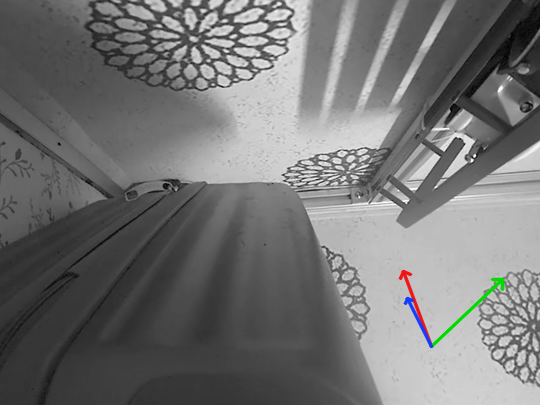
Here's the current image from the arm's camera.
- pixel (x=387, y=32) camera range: 0.36 m
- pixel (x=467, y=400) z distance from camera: 0.73 m
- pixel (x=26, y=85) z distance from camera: 0.37 m
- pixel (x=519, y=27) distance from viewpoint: 0.19 m
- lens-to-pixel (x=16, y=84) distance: 0.36 m
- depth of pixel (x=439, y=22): 0.35 m
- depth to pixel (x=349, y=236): 0.78 m
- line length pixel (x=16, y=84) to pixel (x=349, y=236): 0.57 m
